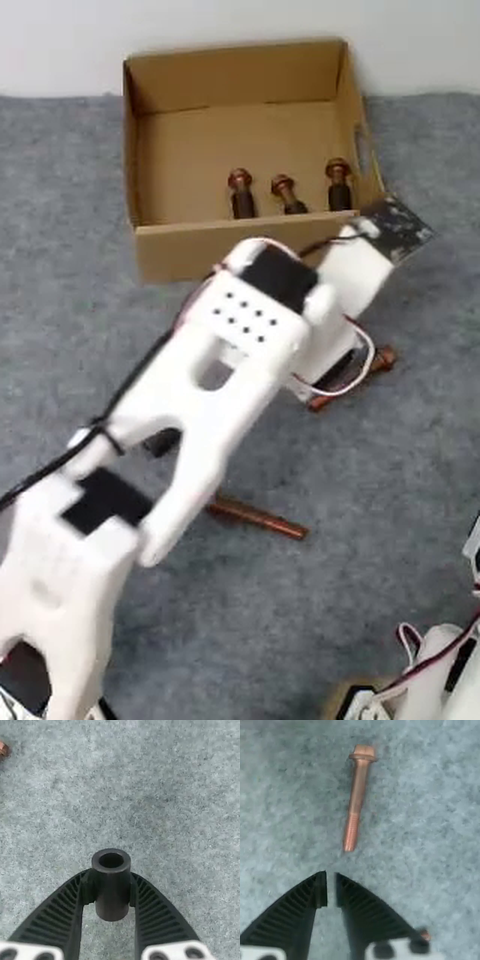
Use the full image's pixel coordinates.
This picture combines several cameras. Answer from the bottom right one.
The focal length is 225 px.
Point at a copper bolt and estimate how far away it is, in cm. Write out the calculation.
Position in the image: (356, 800)
Edge pixels: (357, 839), (363, 744)
Apparent size = √((363 - 357)² + (839 - 744)²) = 95 px
Real size ≈ 6.7 cm
Depth = focal length · real size / apparent size = 225 · 6.7 / 95 = 15.9 cm
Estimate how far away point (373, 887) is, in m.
0.184
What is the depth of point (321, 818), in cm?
17.6
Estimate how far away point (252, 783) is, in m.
0.174
